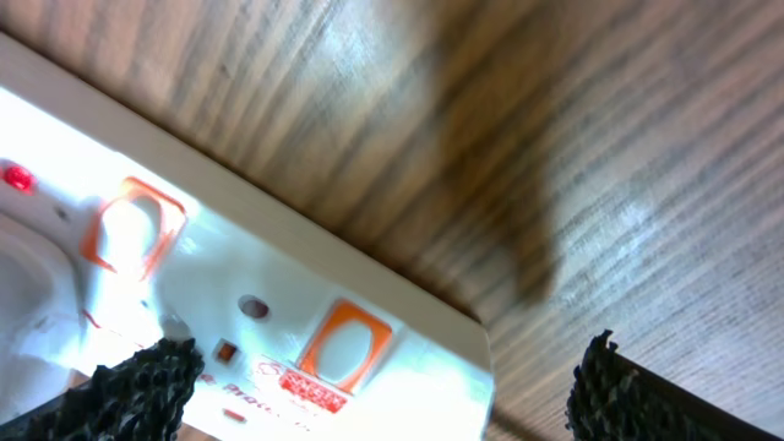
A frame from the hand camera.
wrist frame vert delta from the tool axis to the small red light at (22,175) - 4.6 cm up
the small red light at (22,175) horizontal side vs hand - left
